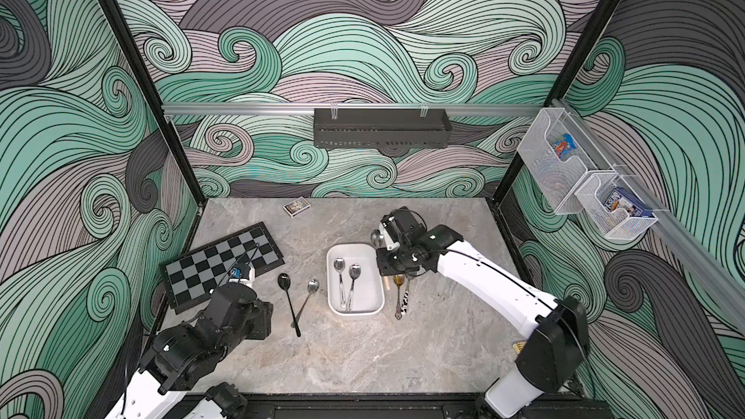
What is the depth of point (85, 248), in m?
0.705
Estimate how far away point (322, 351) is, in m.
0.863
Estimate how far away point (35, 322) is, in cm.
58.6
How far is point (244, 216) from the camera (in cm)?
119.0
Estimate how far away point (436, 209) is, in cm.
121.3
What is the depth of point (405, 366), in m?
0.836
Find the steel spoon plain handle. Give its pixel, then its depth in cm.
(313, 285), 97.3 cm
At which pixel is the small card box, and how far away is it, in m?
(295, 207), 1.191 m
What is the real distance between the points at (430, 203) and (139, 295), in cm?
103.8
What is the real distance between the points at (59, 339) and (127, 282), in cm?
22.3
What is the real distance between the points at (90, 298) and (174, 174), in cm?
51.5
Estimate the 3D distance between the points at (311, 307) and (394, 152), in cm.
61.4
